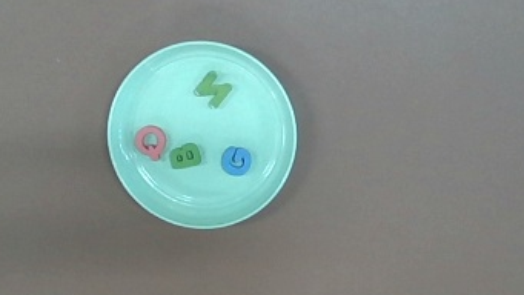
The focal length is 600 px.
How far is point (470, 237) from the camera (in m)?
0.657
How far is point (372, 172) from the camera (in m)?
0.647
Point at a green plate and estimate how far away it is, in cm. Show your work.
Position in the image: (203, 123)
Edge pixels: (108, 135), (295, 135)
Apparent size = 295 − 108 = 187 px
Actual size ≈ 19.7 cm
Depth = focal length × actual size ÷ apparent size = 600 × 19.7 ÷ 187 = 63.2 cm
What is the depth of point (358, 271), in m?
0.671
